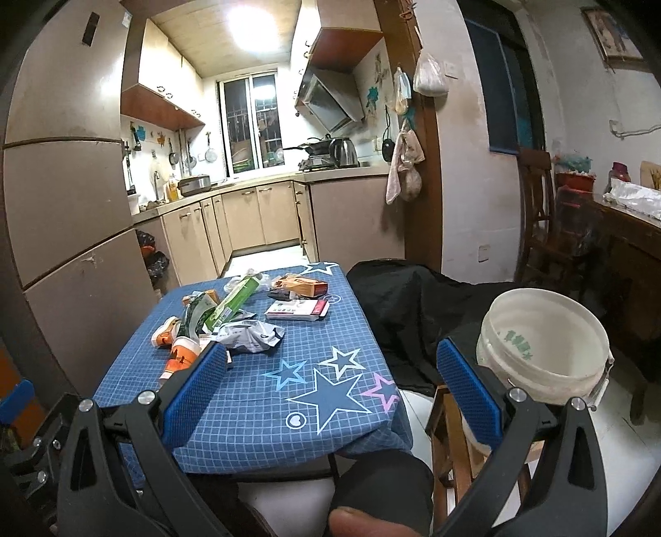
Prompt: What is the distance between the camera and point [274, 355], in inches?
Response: Approximately 16.6 inches.

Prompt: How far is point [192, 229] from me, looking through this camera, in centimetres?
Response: 150.3 centimetres, roughly.

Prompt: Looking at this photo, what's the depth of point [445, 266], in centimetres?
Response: About 120.6 centimetres from the camera.

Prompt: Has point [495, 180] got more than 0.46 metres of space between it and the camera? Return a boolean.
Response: True

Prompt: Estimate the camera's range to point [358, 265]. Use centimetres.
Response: I'd estimate 128.8 centimetres.

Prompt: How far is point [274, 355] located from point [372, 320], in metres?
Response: The distance is about 0.664 metres.

